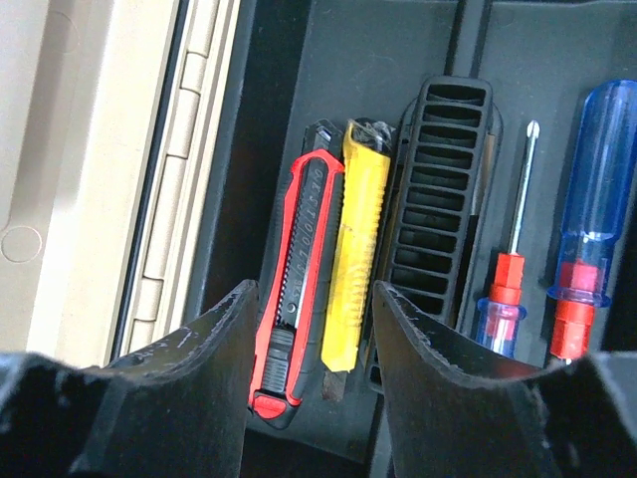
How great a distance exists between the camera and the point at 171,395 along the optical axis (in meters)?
0.061

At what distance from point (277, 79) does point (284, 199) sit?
61 millimetres

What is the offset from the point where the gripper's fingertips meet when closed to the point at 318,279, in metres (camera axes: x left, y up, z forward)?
(0.000, 0.001, 0.048)

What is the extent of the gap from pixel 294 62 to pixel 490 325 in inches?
6.52

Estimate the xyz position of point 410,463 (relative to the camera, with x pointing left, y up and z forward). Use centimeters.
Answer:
(-2.1, -5.2, 9.2)

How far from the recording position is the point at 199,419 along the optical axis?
0.243 ft

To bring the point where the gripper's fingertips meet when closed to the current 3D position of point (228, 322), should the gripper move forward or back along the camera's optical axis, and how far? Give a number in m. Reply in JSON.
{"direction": "back", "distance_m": 0.047}

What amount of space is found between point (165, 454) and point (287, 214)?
0.479 feet

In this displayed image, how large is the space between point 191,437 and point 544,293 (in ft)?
0.560

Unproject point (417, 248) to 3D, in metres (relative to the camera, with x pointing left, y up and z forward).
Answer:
(-0.036, -0.002, 0.149)

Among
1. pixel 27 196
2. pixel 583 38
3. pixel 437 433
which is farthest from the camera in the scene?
pixel 583 38

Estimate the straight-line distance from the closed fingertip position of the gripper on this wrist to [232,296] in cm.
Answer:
3.6

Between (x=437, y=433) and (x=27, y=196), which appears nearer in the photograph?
(x=437, y=433)

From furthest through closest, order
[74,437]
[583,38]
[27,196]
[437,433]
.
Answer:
[583,38] > [27,196] > [437,433] > [74,437]

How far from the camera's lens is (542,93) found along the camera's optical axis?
18.3 cm

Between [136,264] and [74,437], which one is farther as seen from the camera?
[136,264]

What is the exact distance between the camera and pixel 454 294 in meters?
0.148

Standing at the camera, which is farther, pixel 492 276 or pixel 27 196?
pixel 492 276

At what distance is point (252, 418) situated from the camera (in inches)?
8.63

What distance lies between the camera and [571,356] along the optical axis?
164mm

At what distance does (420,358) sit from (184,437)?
4.8 cm

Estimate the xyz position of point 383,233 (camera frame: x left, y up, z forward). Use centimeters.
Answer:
(-3.0, 0.5, 19.4)

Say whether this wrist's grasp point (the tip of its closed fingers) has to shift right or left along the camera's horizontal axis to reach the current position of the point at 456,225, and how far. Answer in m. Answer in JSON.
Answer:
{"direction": "right", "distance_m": 0.053}

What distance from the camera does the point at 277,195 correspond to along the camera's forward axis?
0.216 m

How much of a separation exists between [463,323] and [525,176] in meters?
0.075

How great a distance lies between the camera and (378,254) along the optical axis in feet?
0.637

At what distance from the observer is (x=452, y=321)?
15.1 cm
